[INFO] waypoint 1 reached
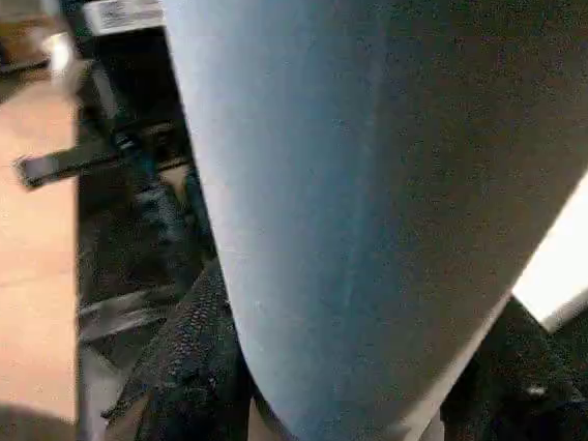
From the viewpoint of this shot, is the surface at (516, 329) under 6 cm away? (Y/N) N
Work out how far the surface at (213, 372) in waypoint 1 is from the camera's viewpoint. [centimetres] 7.3
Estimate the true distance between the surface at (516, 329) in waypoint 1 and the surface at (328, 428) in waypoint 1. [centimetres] 4.1
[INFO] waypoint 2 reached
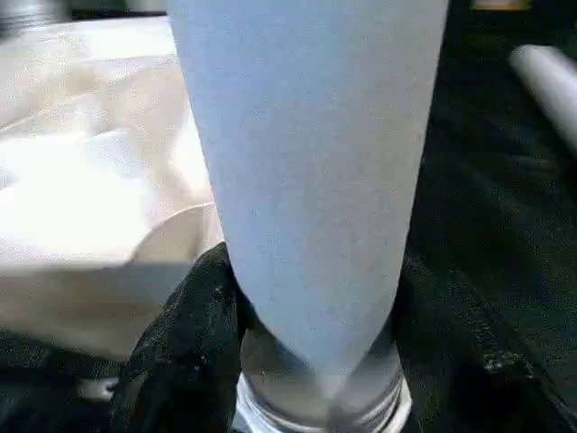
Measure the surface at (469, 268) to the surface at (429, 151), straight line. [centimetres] 13.8
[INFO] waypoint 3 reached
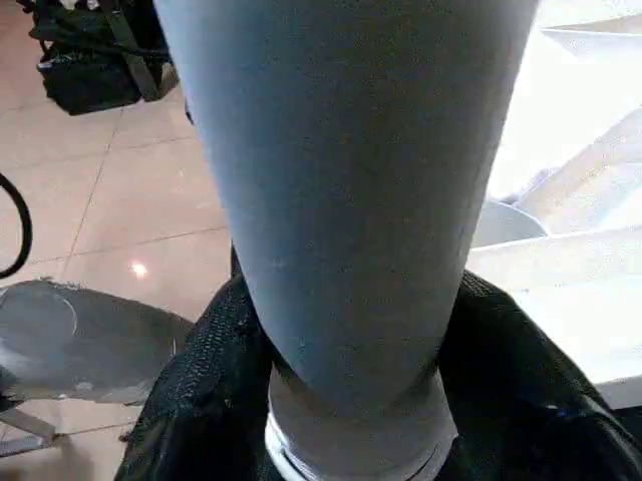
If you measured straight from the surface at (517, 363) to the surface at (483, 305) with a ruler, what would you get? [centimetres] 1.4
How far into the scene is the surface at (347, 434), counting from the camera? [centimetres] 9.6
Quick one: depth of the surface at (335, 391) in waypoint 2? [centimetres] 9.1
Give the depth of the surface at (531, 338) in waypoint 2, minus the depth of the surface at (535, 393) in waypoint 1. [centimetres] 10.6
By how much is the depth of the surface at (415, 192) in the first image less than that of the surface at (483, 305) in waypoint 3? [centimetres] 3.7
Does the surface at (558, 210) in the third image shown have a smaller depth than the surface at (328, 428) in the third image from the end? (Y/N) N
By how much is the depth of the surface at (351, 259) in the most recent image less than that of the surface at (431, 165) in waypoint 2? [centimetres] 23.4
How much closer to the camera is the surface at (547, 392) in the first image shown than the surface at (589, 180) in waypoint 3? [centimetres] 17.3
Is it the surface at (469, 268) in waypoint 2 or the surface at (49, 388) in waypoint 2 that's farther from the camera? surface at (469, 268) in waypoint 2
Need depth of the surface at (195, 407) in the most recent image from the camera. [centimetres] 6.4
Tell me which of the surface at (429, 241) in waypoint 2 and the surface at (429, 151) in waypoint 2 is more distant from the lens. surface at (429, 151) in waypoint 2
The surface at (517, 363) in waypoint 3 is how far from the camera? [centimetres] 7.1
